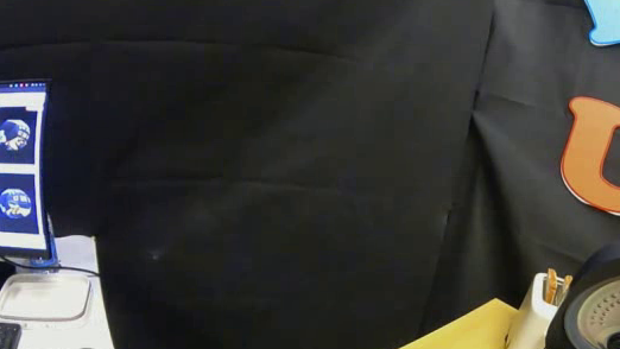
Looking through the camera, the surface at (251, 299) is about 0.850 m away.
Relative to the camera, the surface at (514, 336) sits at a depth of 0.570 m.
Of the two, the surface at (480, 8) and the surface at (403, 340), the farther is the surface at (403, 340).
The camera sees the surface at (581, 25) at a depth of 0.781 m.
